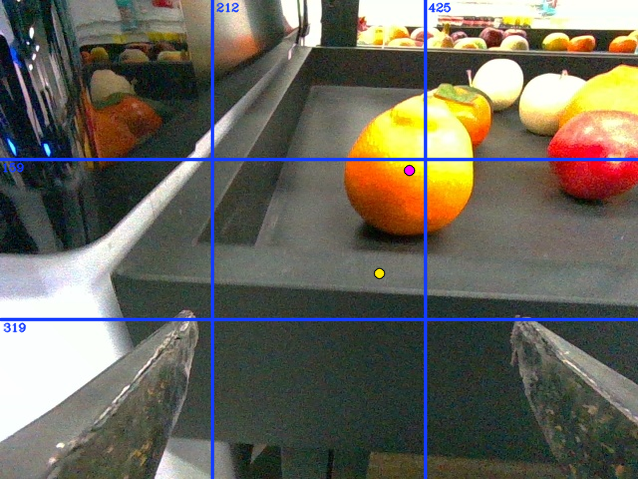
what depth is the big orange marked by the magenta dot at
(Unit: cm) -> 24.3
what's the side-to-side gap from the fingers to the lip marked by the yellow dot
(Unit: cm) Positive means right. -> +1.6
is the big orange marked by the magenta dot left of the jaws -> No
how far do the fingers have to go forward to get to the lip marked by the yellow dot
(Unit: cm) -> 5.7
